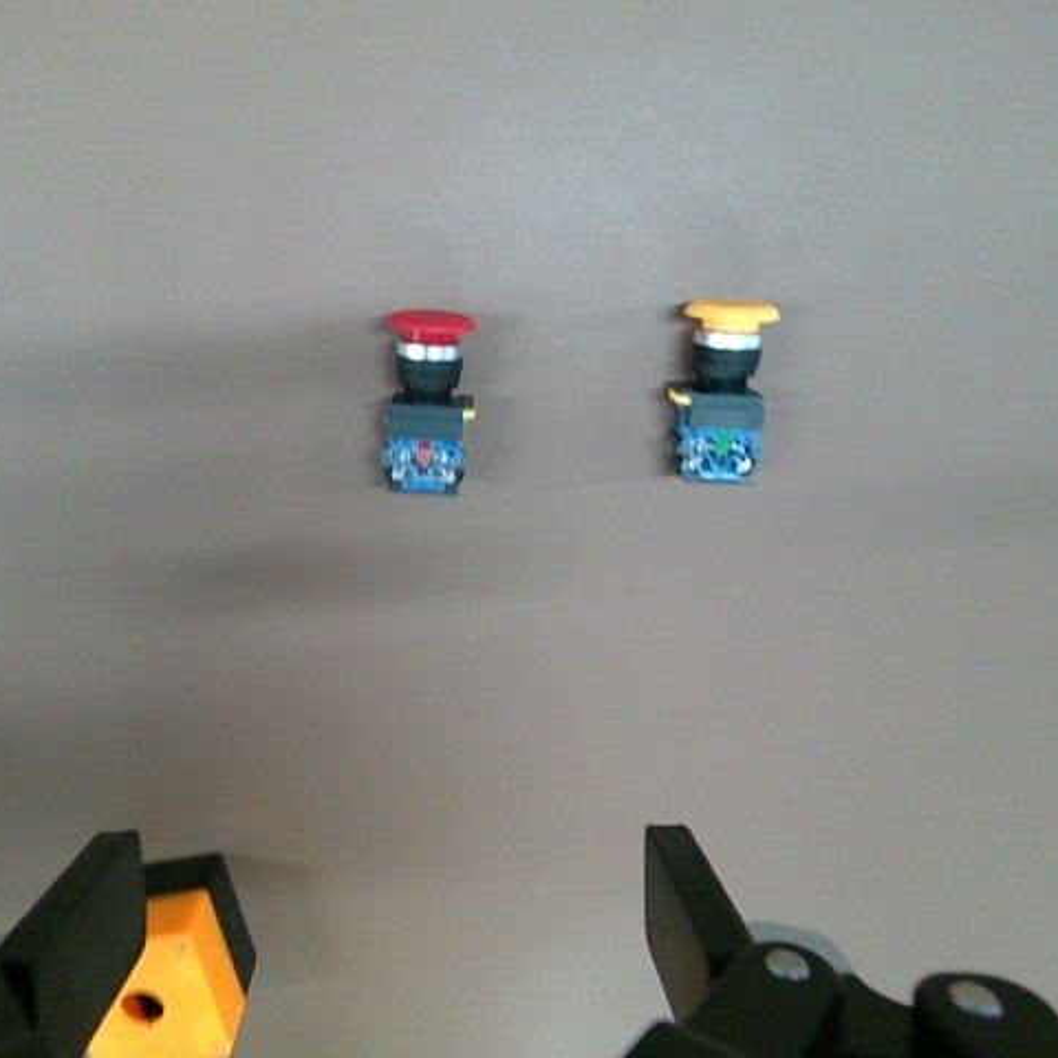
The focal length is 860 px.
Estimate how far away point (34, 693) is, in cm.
43.8
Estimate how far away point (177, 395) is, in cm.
39.4
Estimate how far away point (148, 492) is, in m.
0.407
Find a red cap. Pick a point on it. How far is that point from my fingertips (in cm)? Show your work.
Where the fingertips would meet: pixel (394, 843), depth ~ 16.4 cm
Red cap: pixel (417, 325), depth ~ 35.4 cm
Forward = object depth - fingertip depth = 35.4 - 16.4 = 19.0 cm
Right of the fingertips ~ -0.3 cm
Down from the fingertips ~ -14.6 cm
Distance = sqrt(forward**2 + right**2 + down**2) = sqrt(19.0**2 + (-0.3)**2 + (-14.6)**2) = 24.0 cm
